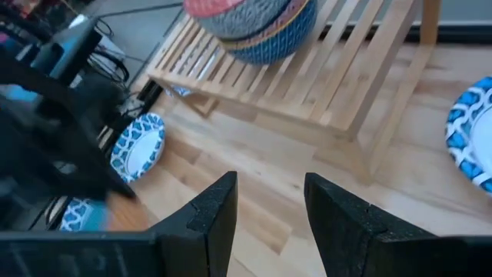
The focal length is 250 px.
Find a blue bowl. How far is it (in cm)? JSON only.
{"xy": [270, 49], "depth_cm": 25.9}
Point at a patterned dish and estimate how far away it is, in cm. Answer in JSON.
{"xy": [469, 129], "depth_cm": 29.9}
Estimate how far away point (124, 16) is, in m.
4.165
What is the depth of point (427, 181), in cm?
32.0
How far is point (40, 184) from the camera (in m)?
0.221
